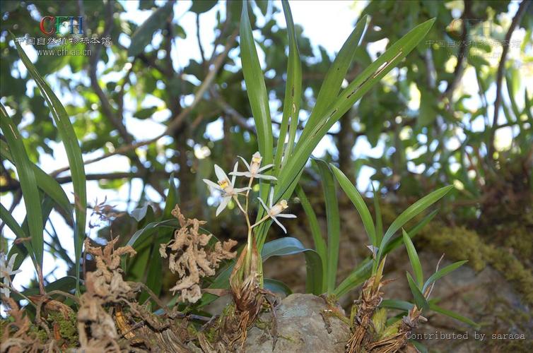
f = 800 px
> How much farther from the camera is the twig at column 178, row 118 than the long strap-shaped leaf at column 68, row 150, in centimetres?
About 41 centimeters.
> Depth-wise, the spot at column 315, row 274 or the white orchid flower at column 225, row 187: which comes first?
The white orchid flower at column 225, row 187.
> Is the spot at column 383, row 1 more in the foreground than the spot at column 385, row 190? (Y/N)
Y.
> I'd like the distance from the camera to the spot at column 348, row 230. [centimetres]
About 116 centimeters.
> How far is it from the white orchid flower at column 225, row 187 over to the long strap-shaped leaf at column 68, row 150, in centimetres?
About 14 centimeters.
